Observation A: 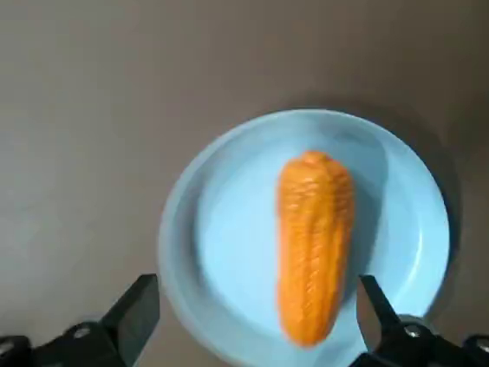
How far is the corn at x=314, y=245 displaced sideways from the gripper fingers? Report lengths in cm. 2.7 centimetres to the right
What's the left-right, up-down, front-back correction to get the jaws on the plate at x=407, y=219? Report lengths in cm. 9.3 centimetres to the right, 0.8 centimetres up, 6.4 centimetres forward
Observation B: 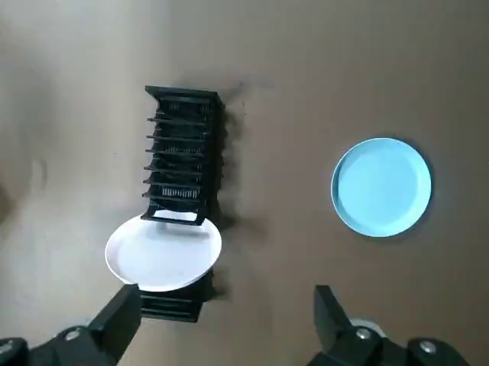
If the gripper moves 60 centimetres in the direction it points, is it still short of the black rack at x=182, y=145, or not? No
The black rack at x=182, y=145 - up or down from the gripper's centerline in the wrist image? Up
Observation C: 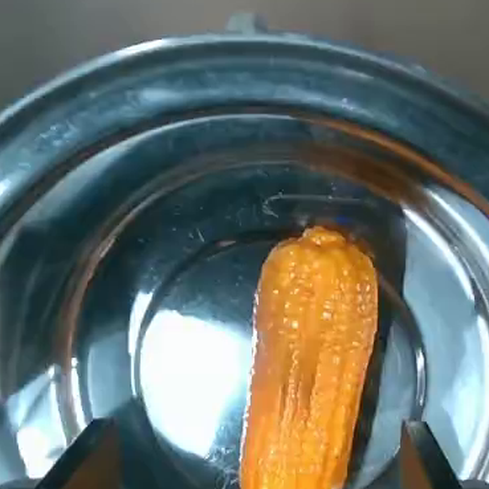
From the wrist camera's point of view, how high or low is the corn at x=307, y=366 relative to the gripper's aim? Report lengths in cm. 0.9 centimetres up
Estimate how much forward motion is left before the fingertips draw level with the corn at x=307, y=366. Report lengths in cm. 3.0 centimetres
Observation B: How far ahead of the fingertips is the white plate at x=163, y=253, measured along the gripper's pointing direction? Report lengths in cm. 33.2 centimetres
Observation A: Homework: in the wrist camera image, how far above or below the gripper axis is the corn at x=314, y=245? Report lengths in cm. 0.6 centimetres up
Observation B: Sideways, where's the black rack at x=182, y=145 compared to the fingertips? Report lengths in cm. 10.5 centimetres to the left
